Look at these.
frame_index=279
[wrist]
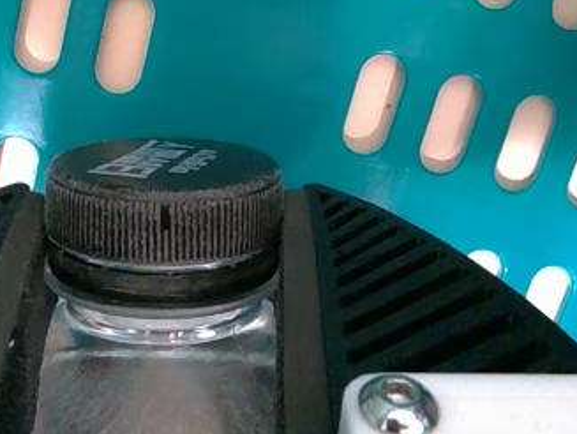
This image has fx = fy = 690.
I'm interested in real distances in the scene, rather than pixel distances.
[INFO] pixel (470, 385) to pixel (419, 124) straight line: 9.0 cm
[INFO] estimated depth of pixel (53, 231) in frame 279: 10.8 cm
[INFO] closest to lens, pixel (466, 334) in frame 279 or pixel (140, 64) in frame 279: pixel (466, 334) in frame 279
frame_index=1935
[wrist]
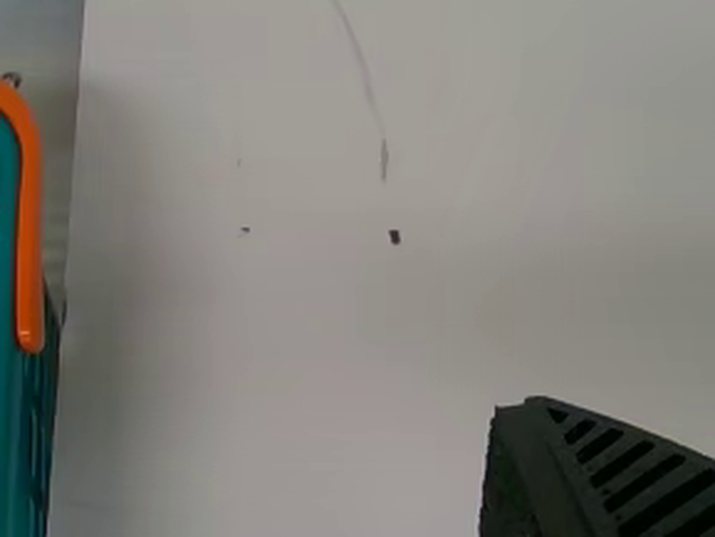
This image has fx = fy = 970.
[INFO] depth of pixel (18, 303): 28.8 cm
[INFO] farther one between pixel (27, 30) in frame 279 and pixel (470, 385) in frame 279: pixel (27, 30) in frame 279
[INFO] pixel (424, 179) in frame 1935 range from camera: 39.0 cm
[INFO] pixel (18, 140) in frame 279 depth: 14.5 cm
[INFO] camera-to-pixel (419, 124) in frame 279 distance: 15.4 cm
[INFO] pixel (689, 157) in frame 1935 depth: 39.8 cm
